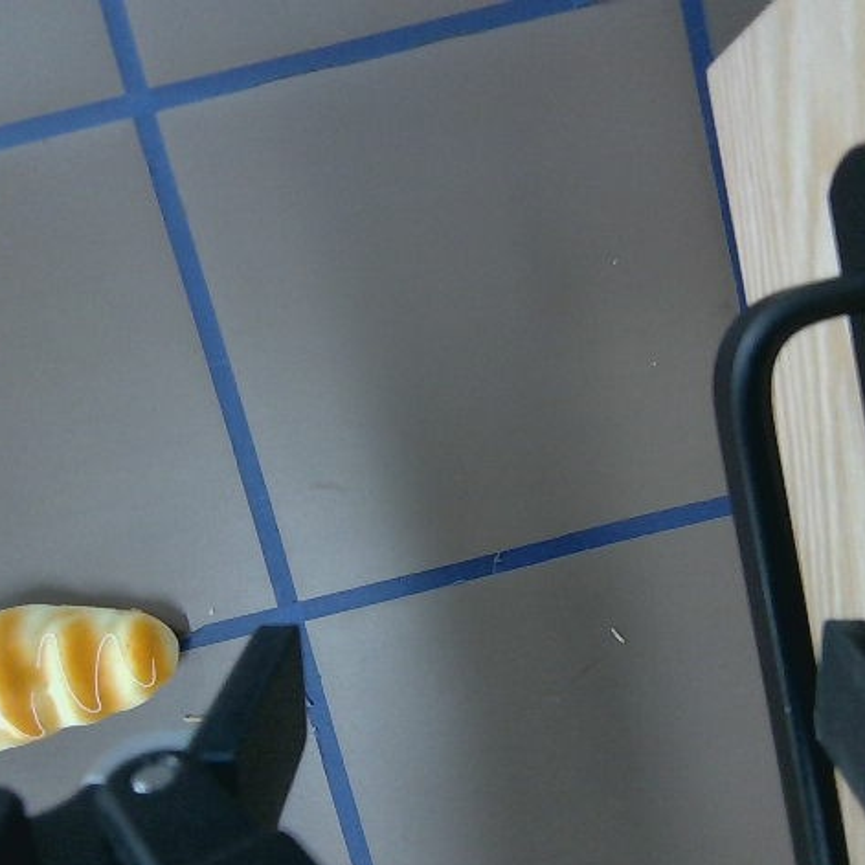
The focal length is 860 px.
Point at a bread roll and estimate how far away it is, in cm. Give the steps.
Pixel: (24, 678)
Edges: (10, 609), (49, 735)
Size in the image = √((49 − 10)² + (735 − 609)²) = 132 px
True size ≈ 5.6 cm
Depth = focal length × true size / size in the image = 860 × 5.6 / 132 = 36.5 cm
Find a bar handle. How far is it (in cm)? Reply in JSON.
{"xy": [759, 553], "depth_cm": 15.8}
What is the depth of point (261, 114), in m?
0.360
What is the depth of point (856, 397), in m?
0.217
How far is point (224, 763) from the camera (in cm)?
10.8
